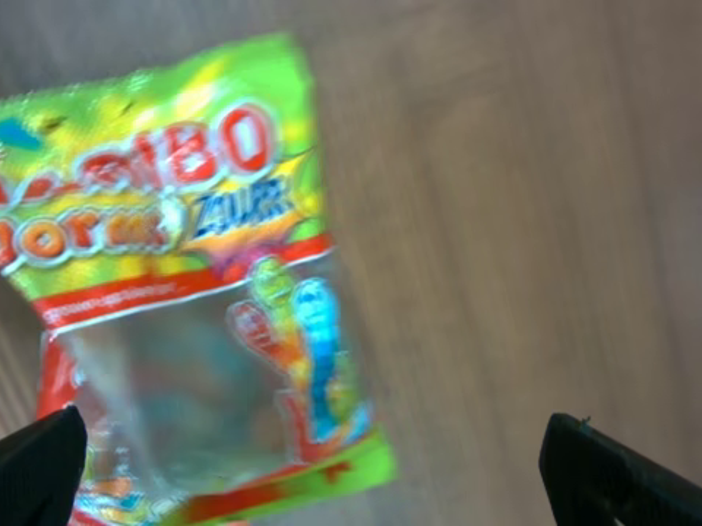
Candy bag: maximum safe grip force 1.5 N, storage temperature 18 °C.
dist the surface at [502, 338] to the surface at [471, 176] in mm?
Around 79 mm.
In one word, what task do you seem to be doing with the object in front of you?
Grasping
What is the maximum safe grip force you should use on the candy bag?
1.5 N
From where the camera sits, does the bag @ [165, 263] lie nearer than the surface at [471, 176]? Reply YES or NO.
YES
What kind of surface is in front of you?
A brown wood-grain surface
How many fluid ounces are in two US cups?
There are 16 US fluid ounces in two US cups.
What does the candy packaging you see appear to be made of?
It appears to be made of shiny, flexible plastic with a clear window.
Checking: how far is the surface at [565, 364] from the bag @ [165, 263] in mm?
Straight line: 199 mm.
